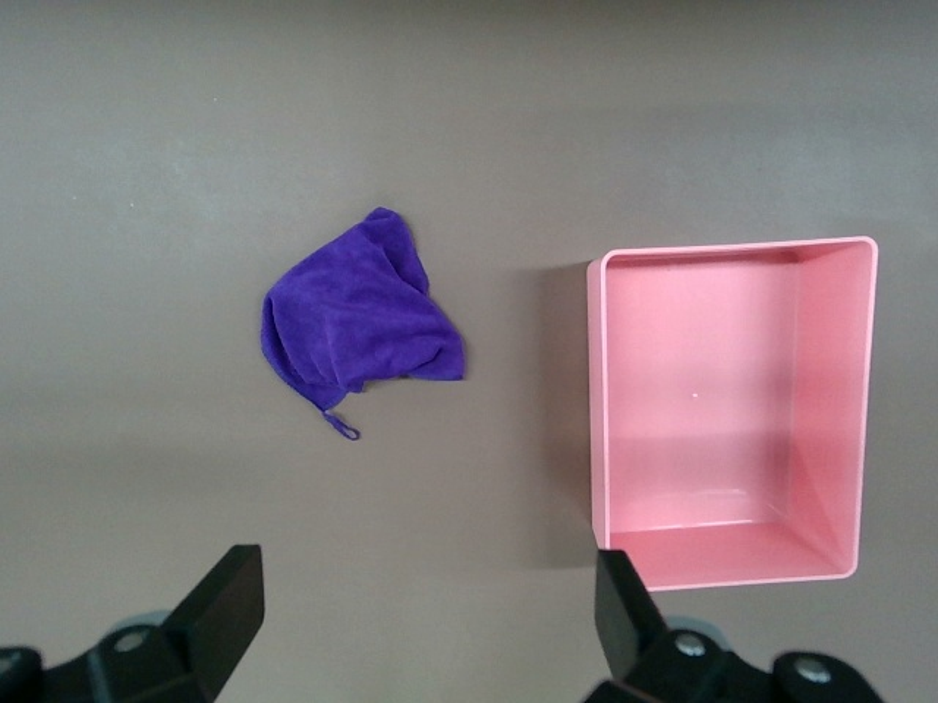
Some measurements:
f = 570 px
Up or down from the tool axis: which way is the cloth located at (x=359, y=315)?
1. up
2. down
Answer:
1
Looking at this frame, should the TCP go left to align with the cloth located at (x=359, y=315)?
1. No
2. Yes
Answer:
2
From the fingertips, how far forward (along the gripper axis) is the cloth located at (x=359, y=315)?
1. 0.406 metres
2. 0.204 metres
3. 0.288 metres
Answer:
1
